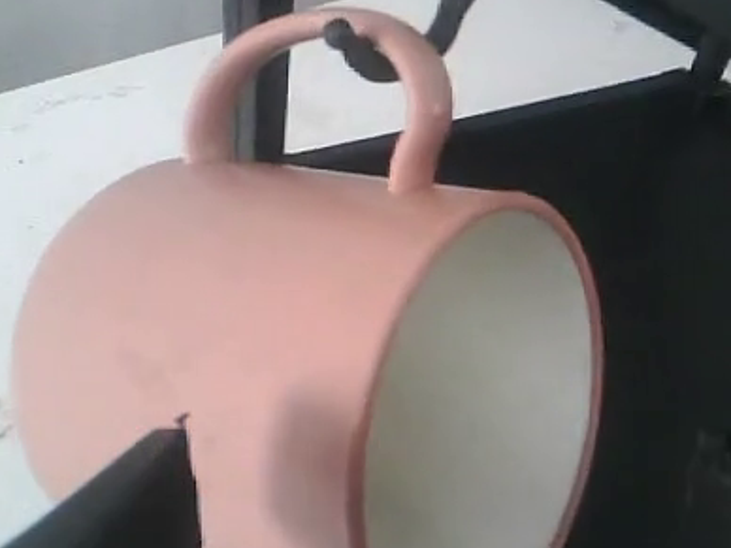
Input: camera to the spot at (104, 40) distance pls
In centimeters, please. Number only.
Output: 74.1
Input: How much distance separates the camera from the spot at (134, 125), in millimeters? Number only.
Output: 637
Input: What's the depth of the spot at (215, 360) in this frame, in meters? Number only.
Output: 0.159
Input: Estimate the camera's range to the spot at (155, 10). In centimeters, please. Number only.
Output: 75.8
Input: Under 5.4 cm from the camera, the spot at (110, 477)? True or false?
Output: false
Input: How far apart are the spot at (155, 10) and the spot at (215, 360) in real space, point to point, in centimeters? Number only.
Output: 65.7
